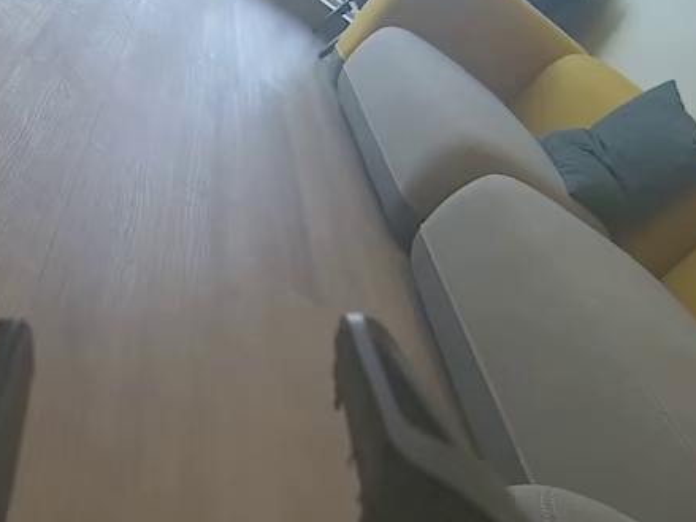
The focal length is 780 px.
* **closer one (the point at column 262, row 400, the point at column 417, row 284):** the point at column 262, row 400
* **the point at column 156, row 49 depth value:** 6 ft
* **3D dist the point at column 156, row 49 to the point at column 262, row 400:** 4 ft
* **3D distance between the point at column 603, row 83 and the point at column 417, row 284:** 4 ft
